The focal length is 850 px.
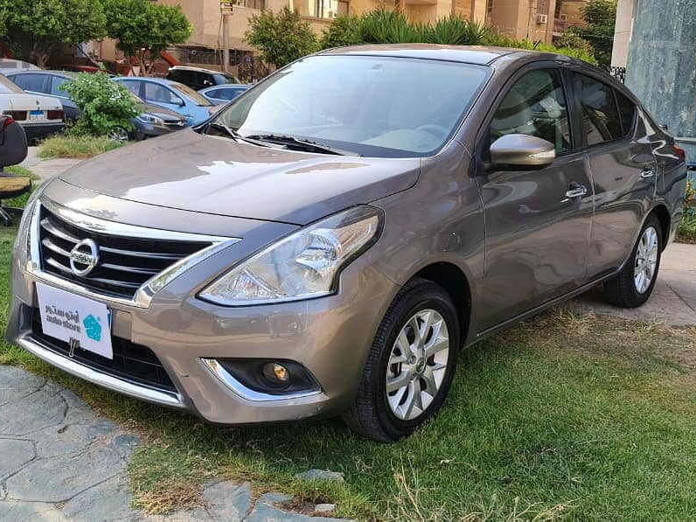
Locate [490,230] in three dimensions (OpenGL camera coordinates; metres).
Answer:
(0.62, 0.13, -3.68)

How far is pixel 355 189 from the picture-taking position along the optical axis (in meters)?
3.22

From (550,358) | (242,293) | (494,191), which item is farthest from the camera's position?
(550,358)

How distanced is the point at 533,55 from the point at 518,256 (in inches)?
46.8

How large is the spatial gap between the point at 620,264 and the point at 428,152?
6.85 feet

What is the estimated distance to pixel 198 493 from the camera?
2.89 meters

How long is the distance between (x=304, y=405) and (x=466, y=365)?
1451 millimetres

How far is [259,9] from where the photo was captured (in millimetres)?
45370

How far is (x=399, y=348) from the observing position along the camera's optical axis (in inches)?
129

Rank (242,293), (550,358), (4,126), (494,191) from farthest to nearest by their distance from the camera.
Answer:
(4,126), (550,358), (494,191), (242,293)

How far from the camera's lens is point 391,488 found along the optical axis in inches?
116

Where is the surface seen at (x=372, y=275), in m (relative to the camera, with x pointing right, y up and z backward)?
(0.09, -0.05, -3.03)

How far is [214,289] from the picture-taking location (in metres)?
2.92

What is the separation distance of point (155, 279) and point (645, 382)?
2516 mm

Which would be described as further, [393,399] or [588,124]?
[588,124]

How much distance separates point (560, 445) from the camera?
10.9 feet

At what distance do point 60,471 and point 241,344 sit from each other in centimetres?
80

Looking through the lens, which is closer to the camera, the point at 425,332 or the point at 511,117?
the point at 425,332

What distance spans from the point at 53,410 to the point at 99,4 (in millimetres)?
32823

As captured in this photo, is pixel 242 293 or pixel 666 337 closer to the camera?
pixel 242 293

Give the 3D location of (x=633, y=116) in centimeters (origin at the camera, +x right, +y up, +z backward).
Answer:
(181, 91, -527)

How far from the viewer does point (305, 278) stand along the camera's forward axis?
2.95 meters

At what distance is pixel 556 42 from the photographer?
186 ft
